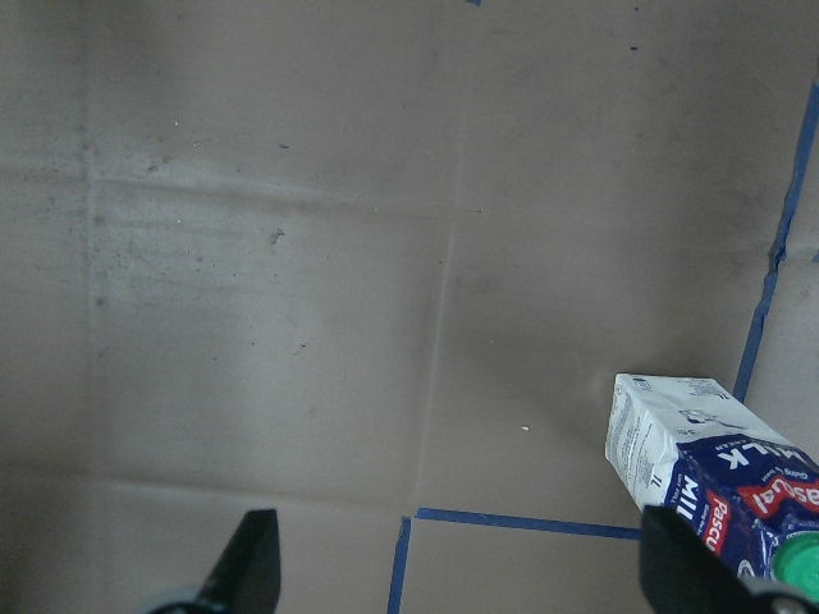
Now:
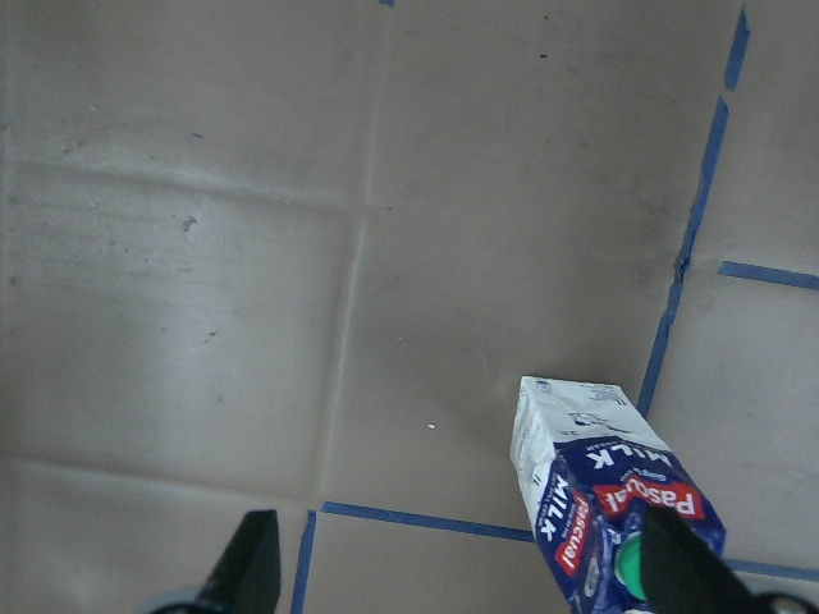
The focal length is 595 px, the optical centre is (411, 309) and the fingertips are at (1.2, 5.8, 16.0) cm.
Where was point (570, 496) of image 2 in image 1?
[701, 497]
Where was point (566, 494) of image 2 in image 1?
[695, 495]
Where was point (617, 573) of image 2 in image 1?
[774, 575]
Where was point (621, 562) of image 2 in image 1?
[778, 563]
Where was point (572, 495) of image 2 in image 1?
[704, 496]
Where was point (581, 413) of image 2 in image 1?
[690, 410]
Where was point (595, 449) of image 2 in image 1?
[725, 449]
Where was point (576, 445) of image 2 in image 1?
[703, 445]
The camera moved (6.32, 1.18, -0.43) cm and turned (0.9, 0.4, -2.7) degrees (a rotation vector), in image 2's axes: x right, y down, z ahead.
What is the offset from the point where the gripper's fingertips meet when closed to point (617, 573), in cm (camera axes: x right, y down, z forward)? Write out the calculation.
Same point in image 1: (774, 575)
Lens distortion: small
With the camera's turn undone = (774, 575) rotated by (-0.9, -0.4, 2.7) degrees = (758, 602)
Parallax in x = 758 - 617 = 141 px
Pixels from centre = 758 - 411 = 347 px
Depth = (focal length * move right - pixels from centre * move ahead) / parallax = (595 * 6.32 - 347 * (-0.43)) / 141 = (3760.4 - (-149.21)) / 141 = 3909.61 / 141 = 27.7 cm
Right of the camera = (x - centre x) * depth / focal length = (617 - 411) * 27.7 / 595 = 9.6 cm
Down from the camera = (y - centre y) * depth / focal length = (573 - 309) * 27.7 / 595 = 12.3 cm
Offset = (right, down, depth) - fingertips = (9.6, 12.3, 27.7) - (1.2, 5.8, 16.0) = (8.4, 6.5, 11.7) cm
Between the fingers? no
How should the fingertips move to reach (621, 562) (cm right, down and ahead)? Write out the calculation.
Same point in image 1: (778, 563)
Lens distortion: small
With the camera's turn undone = (778, 563) rotated by (-0.9, -0.4, 2.7) degrees = (762, 590)
Parallax in x = 762 - 621 = 141 px
Pixels from centre = 762 - 411 = 351 px
Depth = (focal length * move right - pixels from centre * move ahead) / parallax = (595 * 6.32 - 351 * (-0.43)) / 141 = (3760.4 - (-150.93)) / 141 = 3911.33 / 141 = 27.7 cm
Right of the camera = (x - centre x) * depth / focal length = (621 - 411) * 27.7 / 595 = 9.8 cm
Down from the camera = (y - centre y) * depth / focal length = (562 - 309) * 27.7 / 595 = 11.8 cm
Offset = (right, down, depth) - fingertips = (9.8, 11.8, 27.7) - (1.2, 5.8, 16.0) = (8.6, 6.0, 11.7) cm
Between the fingers? no
